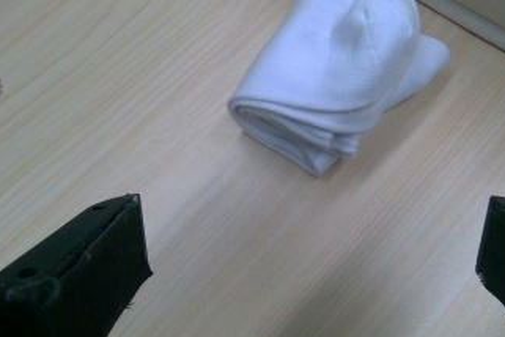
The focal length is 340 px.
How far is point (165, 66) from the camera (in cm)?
20.8
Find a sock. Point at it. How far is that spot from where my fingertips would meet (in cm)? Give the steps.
Where the fingertips would meet: pixel (310, 208), depth ≈ 11.2 cm
Sock: pixel (340, 77), depth ≈ 14.8 cm
Forward = object depth - fingertip depth = 14.8 - 11.2 = 3.6 cm
Right of the fingertips ≈ 1.6 cm
Down from the fingertips ≈ -5.5 cm
Distance = sqrt(forward^2 + right^2 + down^2) = sqrt(3.6^2 + 1.6^2 + (-5.5)^2) = 6.8 cm
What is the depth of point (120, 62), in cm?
21.2
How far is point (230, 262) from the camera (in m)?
0.169
